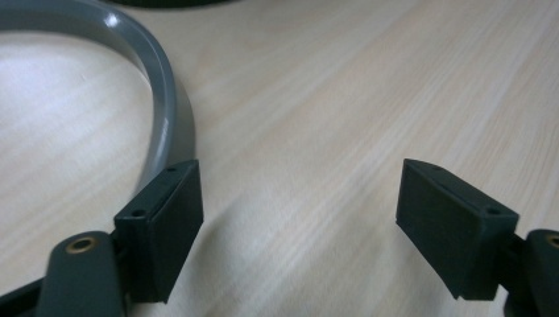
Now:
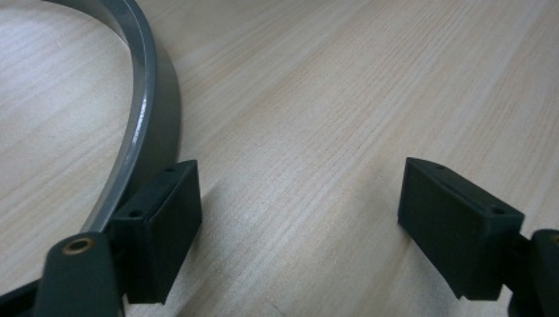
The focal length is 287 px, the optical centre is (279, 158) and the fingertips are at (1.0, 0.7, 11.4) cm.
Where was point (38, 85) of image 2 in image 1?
[64, 114]
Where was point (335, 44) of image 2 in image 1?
[339, 80]
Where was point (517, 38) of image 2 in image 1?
[507, 79]
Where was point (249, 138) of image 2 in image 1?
[259, 167]
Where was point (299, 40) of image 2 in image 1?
[306, 76]
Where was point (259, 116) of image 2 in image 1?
[268, 147]
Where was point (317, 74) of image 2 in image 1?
[322, 108]
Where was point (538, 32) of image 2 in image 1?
[526, 73]
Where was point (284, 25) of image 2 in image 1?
[291, 63]
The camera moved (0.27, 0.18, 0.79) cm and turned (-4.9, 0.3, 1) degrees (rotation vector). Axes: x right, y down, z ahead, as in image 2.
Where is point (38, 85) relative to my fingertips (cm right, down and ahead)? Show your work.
In image 1: (64, 114)
Lens distortion: small
Without the rotation = (64, 114) rotated by (4.9, -0.3, -1) degrees = (57, 92)
Shift in x = 57 − 38 = 19 px
Pixels from centre = 57 − 279 = -222 px
Depth = (focal length × move right − pixels from centre × move ahead) ÷ shift = (287 × 0.27 − (-222) × 0.79) ÷ 19 = (77.49 − (-175.38)) ÷ 19 = 252.87 ÷ 19 = 13.3 cm
Right of the camera = (x − centre x) × depth ÷ focal length = (38 − 279) × 13.3 ÷ 287 = -11.2 cm
Down from the camera = (y − centre y) × depth ÷ focal length = (85 − 158) × 13.3 ÷ 287 = -3.4 cm
Offset = (right, down, depth) − fingertips = (-11.2, -3.4, 13.3) − (1.0, 0.7, 11.4) = (-12.2, -4.1, 1.9) cm
Between the fingers? no
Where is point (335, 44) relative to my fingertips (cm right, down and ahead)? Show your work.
In image 1: (339, 80)
Lens distortion: small
Without the rotation = (339, 80) rotated by (4.9, -0.3, -1) degrees = (337, 52)
Shift in y = 52 − 44 = 8 px, too small to triangulate
Depth by eye ≈ 15.1 cm
Right of the camera = (x − centre x) × depth ÷ focal length = (335 − 279) × 15.1 ÷ 287 = 2.9 cm
Down from the camera = (y − centre y) × depth ÷ focal length = (44 − 158) × 15.1 ÷ 287 = -6.0 cm
Offset = (right, down, depth) − fingertips = (2.9, -6.0, 15.1) − (1.0, 0.7, 11.4) = (1.9, -6.7, 3.7) cm
Between the fingers? no
